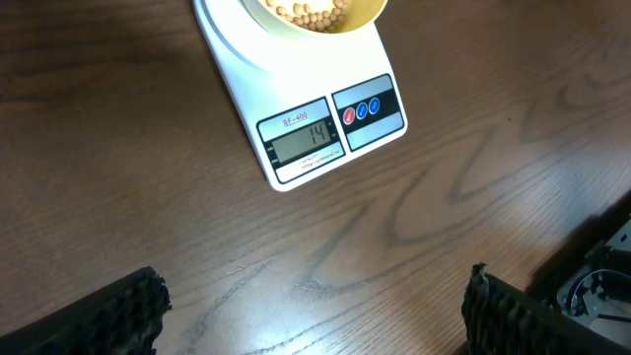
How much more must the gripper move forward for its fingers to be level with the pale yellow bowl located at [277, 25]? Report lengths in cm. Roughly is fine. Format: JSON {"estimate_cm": 17}
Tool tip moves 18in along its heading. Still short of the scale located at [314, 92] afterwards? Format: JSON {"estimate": false}
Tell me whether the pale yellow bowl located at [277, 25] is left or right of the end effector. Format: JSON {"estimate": "left"}
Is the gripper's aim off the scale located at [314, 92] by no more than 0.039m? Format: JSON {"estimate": true}
